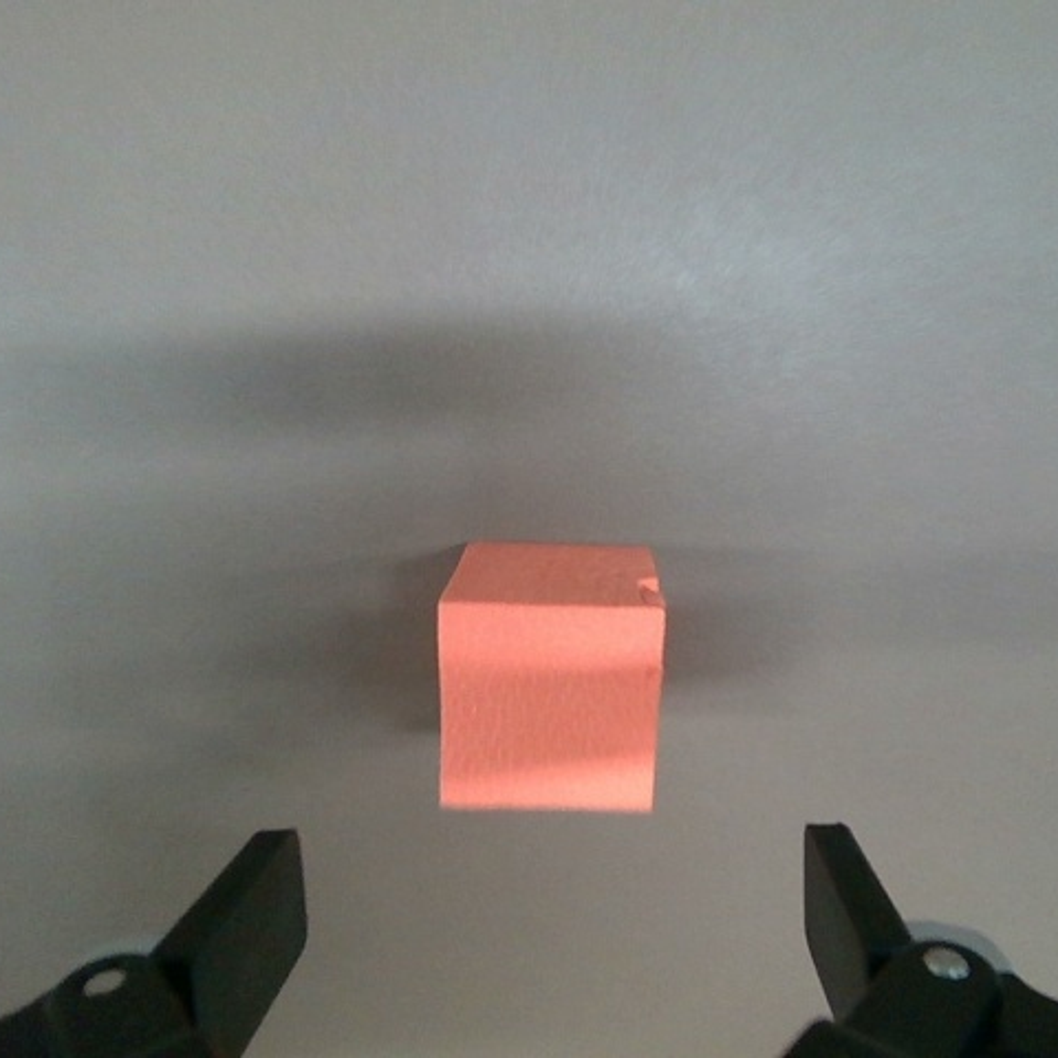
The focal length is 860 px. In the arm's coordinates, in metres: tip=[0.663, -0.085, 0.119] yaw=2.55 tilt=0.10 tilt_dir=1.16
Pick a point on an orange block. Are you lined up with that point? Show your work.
Orange block: pixel (556, 686)
Where the gripper would land: (564, 702)
Error right in the picture ~ -0.002 m
Error up in the picture ~ 0.005 m
Picture right, in the arm's axes = (cos(yaw), sin(yaw)) = (cos(2.55), sin(2.55)) = (-0.830, 0.558)
Picture up, in the arm's axes = (-sin(yaw), cos(yaw)) = (-0.558, -0.830)
Move = error right * picture right + error up * picture up = -0.002 * (-0.830, 0.558) + 0.005 * (-0.558, -0.830) = (-0.001, -0.005) m
Goal = tip + move = (0.663, -0.085) + (-0.001, -0.005) = (0.662, -0.090) m
Length of the move = sqrt((-0.001)**2 + (-0.005)**2) = 0.005 m
Lined up (within 0.02 m)? 0.005 < 0.02, so yes
